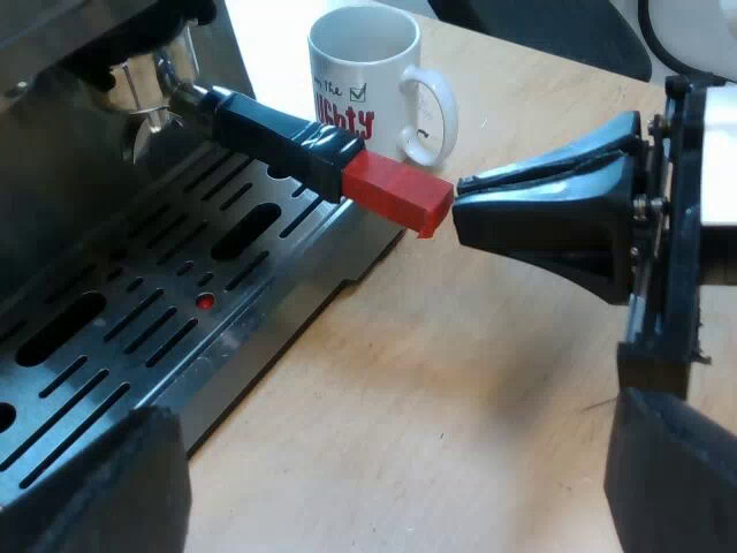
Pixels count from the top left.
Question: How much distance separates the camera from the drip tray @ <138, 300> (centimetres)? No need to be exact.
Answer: 39 cm

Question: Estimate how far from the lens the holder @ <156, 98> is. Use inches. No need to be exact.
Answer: 13 in

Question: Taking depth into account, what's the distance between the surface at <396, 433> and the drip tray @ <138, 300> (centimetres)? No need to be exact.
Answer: 16 cm

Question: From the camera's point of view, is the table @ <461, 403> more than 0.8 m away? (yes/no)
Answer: no

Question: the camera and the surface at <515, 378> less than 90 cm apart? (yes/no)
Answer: yes

